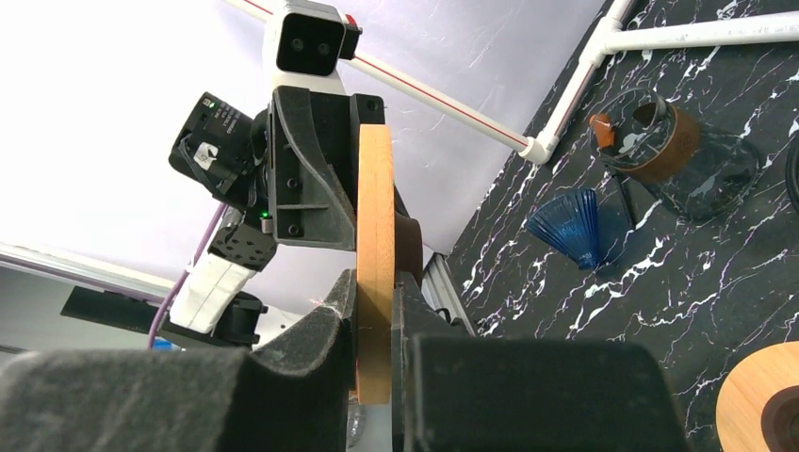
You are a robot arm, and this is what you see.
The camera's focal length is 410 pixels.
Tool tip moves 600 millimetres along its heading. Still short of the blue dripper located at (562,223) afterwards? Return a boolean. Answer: False
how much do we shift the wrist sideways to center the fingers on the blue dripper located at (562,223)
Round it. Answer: Right 21 centimetres
